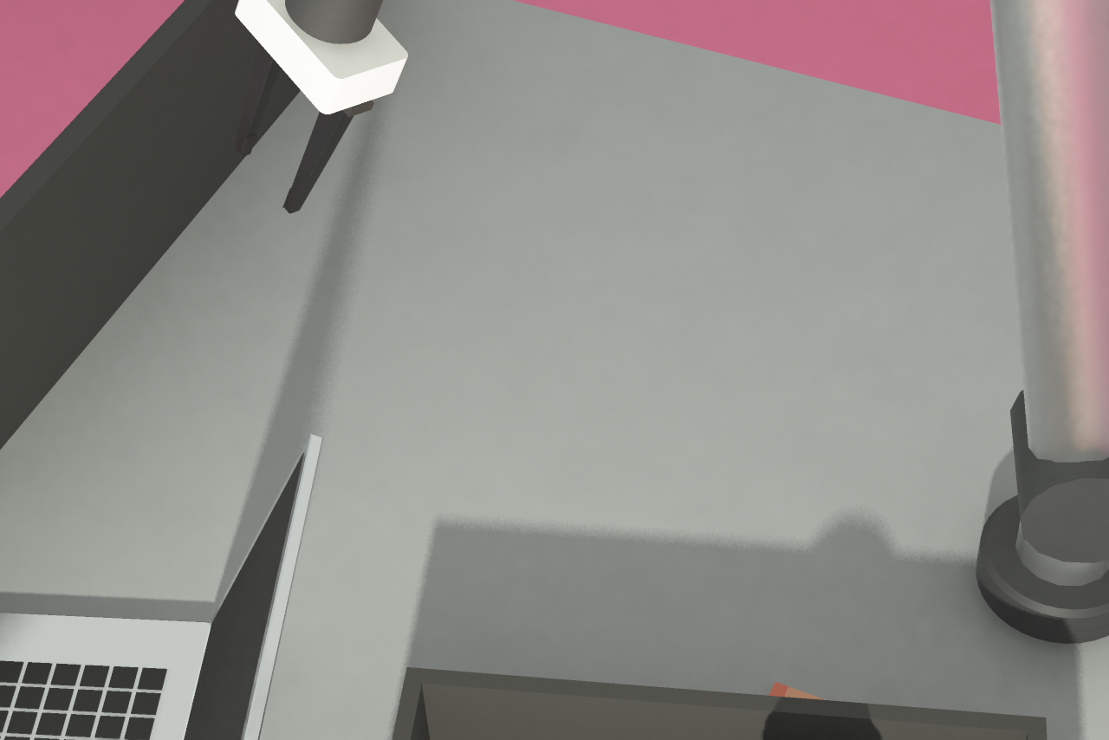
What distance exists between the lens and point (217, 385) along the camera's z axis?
157.7cm

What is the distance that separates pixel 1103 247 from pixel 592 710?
1.329ft

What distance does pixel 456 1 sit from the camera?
6.173ft

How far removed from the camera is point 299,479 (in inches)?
49.21

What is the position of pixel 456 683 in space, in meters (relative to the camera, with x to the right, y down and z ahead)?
(-0.059, 0.188, 1.293)

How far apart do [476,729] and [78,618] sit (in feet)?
0.949

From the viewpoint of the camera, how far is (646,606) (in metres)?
1.423

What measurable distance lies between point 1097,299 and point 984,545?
26.1 cm

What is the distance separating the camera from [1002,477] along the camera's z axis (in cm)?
148.6

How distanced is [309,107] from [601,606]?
1.886 feet

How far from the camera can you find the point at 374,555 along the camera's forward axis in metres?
1.461

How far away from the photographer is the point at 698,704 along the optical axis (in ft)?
4.185

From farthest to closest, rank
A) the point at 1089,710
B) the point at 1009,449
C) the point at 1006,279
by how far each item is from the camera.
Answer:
the point at 1006,279
the point at 1009,449
the point at 1089,710

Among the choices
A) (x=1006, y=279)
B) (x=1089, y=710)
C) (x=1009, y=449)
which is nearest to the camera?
(x=1089, y=710)

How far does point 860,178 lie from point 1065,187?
1.879 ft

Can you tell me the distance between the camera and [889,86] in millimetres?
3241

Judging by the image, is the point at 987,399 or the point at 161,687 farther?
the point at 987,399

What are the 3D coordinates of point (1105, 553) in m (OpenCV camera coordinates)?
(0.340, 0.113, 1.330)

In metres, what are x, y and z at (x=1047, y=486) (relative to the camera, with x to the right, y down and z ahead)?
(0.296, 0.070, 1.291)

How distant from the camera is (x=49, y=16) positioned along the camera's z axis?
344.4 cm

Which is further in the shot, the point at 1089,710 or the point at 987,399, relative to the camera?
the point at 987,399

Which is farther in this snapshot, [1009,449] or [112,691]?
[1009,449]

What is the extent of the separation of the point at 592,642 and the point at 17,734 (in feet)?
1.214
